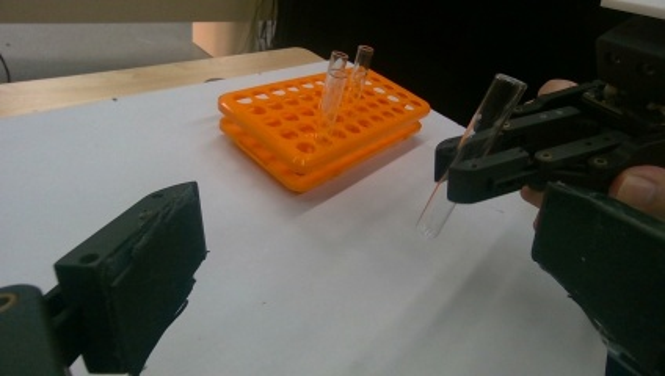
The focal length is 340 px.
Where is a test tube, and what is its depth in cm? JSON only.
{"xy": [336, 77], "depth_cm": 26.5}
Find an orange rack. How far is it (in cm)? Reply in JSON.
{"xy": [306, 152], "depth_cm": 30.9}
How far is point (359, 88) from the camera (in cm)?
36.3
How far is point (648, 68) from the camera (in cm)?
16.2
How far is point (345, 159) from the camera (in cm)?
34.2
